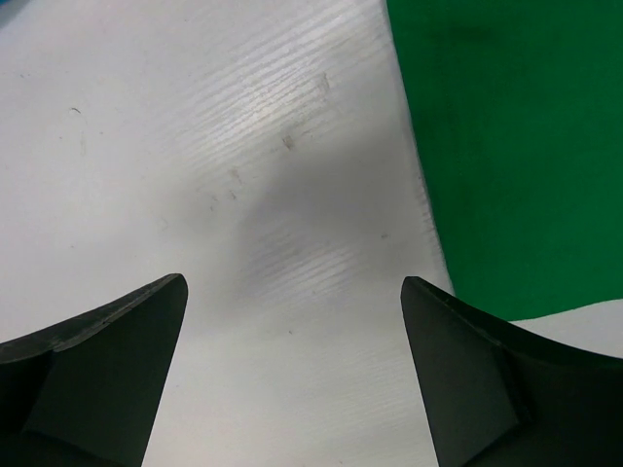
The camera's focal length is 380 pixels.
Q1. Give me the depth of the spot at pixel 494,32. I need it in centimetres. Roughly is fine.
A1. Roughly 15cm.

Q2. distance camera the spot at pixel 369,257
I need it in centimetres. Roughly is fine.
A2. Roughly 19cm.

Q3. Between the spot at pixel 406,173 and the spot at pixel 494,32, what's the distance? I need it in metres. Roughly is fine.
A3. Roughly 0.06m.

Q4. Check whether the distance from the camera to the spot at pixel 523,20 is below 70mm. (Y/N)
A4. N.

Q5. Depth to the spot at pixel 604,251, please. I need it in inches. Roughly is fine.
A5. Roughly 7in.

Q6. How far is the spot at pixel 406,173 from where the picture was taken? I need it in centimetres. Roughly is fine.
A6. Roughly 17cm.

